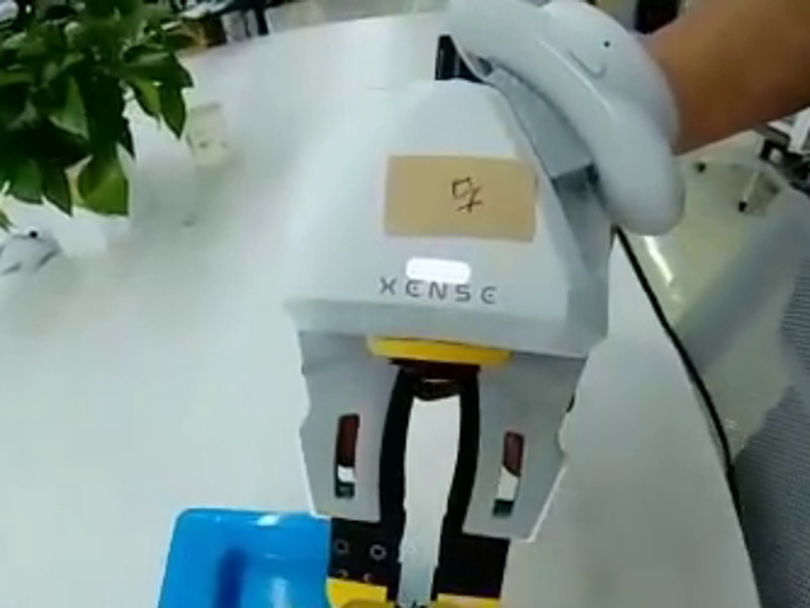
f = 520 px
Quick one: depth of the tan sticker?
It's roughly 8.4 cm from the lens.

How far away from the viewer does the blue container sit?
It's 28.7 cm away.

